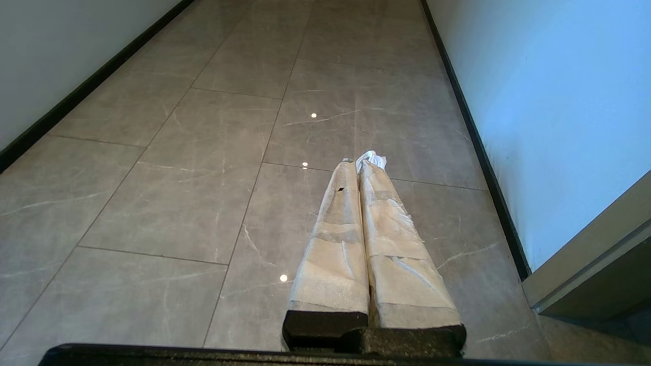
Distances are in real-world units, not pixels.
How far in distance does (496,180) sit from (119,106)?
143.0 cm

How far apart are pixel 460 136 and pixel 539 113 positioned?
1.491 ft

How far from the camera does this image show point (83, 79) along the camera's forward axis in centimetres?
129.5

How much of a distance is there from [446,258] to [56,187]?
117.9 cm

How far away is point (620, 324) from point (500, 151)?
577 mm

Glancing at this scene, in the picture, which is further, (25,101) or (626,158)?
(25,101)

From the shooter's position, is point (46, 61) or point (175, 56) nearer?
point (46, 61)

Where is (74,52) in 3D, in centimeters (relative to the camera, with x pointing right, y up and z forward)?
(-94.1, 50.9, 123.0)

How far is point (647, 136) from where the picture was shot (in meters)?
0.60

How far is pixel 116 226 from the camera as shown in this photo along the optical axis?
91.2 cm

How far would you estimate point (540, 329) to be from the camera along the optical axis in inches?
32.48

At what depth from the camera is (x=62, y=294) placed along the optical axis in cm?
77.5

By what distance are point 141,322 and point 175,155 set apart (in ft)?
1.86

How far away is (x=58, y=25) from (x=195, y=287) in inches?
42.19

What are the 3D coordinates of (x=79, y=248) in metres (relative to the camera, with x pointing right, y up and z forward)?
(-0.643, -0.159, 0.857)

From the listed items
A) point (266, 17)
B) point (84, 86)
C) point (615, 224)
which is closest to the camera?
point (615, 224)

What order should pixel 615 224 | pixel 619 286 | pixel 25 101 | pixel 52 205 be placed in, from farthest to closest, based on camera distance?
1. pixel 25 101
2. pixel 52 205
3. pixel 619 286
4. pixel 615 224

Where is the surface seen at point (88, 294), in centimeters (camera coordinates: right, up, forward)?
(-56.4, -25.4, 78.1)

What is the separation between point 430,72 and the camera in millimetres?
1751

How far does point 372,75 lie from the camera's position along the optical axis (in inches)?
64.77

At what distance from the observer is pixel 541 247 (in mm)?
852

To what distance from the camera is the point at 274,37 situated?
72.41 inches

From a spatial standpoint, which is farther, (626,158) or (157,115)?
(157,115)
